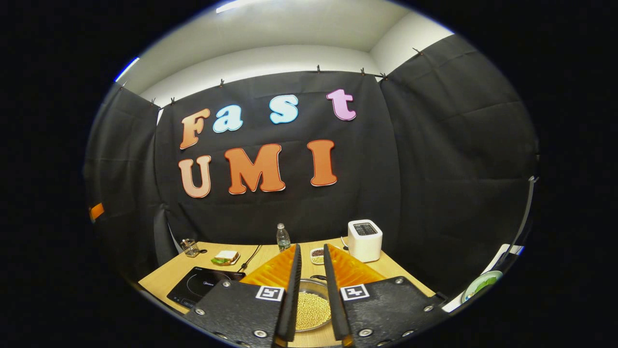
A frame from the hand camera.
Operator: What's the length of the vector from the white toaster at (364, 239) to the point at (224, 257) in cm? Format: JSON
Robot: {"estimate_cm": 64.1}
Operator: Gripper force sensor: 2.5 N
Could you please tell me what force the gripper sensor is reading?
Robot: The gripper force sensor reads 2.5 N.
Operator: Which object, the point at (318, 277) or the point at (224, 257), has more distance to the camera? Format: JSON
Robot: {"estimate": "point at (224, 257)"}
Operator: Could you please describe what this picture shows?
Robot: A fisheye view past a gripper's two fingers shows a wooden table with a bottle, a white appliance and other items, in front of black curtains with colourful letters spelling "Fast UMI".
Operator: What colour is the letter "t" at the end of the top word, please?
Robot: Pinkish purple
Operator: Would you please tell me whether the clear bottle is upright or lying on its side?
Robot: Upright
